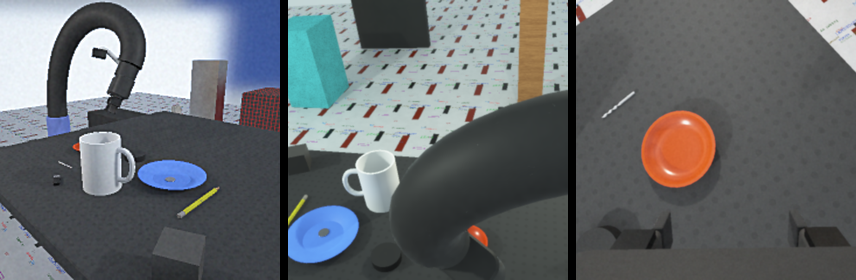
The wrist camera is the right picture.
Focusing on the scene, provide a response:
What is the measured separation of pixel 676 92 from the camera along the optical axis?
0.277 metres

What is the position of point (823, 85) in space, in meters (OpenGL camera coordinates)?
(0.118, 0.060, -0.238)

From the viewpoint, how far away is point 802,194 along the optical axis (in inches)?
8.65

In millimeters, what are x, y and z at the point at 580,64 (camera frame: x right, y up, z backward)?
(-187, 104, -320)

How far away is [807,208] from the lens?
216mm

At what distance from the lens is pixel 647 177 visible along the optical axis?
0.261 m

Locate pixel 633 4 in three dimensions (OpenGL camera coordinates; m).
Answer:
(-0.117, 0.192, -0.323)

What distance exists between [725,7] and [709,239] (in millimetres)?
281

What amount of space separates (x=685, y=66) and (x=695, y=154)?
113 mm

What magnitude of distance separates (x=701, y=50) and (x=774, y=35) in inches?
3.55

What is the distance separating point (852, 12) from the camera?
0.954 metres

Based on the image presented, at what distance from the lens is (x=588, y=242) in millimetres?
244

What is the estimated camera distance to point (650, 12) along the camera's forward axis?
31.4cm

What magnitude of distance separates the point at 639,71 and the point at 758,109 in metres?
0.164

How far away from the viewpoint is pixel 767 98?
24.9 centimetres

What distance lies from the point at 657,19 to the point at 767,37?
0.153 m

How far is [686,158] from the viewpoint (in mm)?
251
